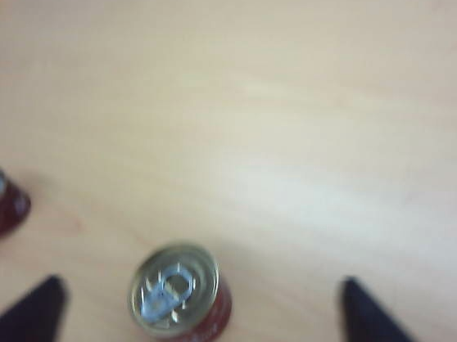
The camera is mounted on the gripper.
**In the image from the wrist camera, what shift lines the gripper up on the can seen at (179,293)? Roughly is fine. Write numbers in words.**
Left by one inch, down by four inches

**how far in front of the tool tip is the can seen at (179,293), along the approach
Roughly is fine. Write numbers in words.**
Three inches

